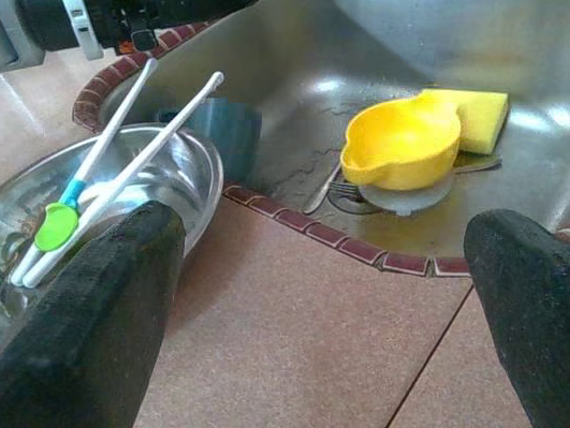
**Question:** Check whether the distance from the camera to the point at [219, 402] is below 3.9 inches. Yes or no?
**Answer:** No

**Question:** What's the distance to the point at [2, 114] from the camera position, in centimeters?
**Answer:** 41.7 centimeters

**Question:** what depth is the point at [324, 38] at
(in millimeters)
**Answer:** 532 millimeters

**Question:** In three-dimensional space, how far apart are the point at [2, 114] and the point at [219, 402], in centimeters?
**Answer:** 39.1 centimeters

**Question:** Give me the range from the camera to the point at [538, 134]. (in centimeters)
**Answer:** 41.6 centimeters

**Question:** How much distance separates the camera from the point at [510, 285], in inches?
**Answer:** 3.2 inches

